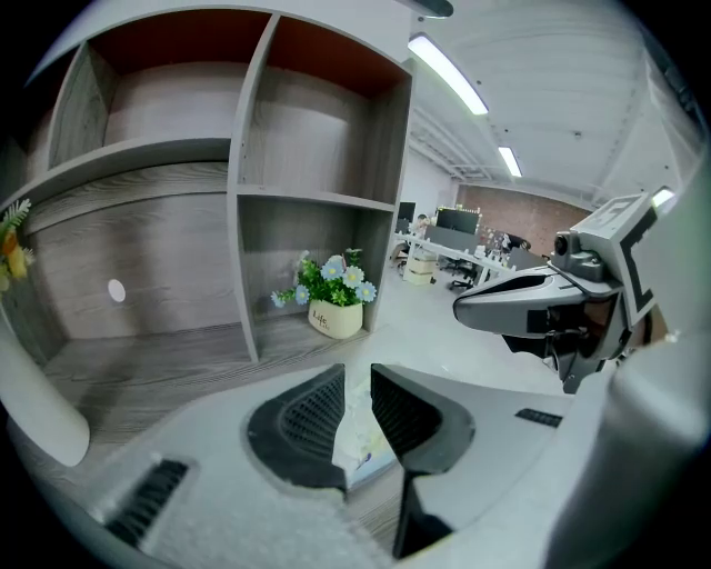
### Give a pixel on an upright divider, and its distance along the optical axis in m.
(236, 223), 0.166m

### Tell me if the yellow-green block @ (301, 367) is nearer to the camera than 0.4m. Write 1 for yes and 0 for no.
I don't see the yellow-green block anywhere in the frame.

### Can you tell how far the surface at (419, 157) is from the camera? Report lengths in m.
3.075m

